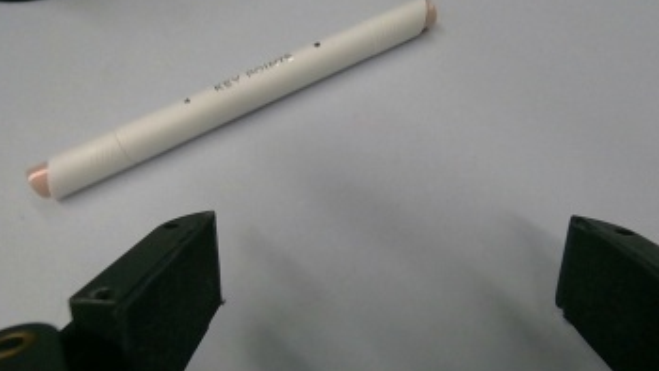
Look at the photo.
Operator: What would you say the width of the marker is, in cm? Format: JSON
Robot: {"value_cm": 1.2}
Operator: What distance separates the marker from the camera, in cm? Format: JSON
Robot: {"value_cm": 12.6}
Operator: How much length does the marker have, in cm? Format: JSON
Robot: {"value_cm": 14.7}
